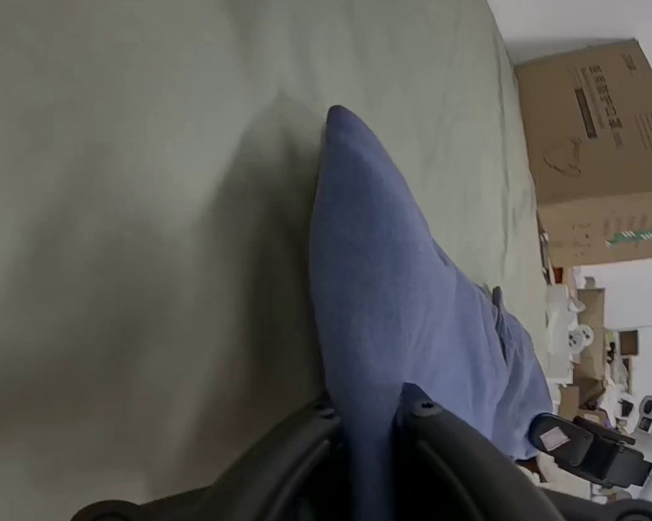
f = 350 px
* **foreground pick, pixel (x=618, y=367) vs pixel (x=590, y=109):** pixel (x=590, y=109)
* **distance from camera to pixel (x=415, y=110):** 9.0 inches
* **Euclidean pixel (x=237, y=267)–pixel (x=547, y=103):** 46.7 inches
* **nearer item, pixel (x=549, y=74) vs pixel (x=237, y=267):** pixel (x=237, y=267)
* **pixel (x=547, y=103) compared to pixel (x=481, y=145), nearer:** pixel (x=481, y=145)
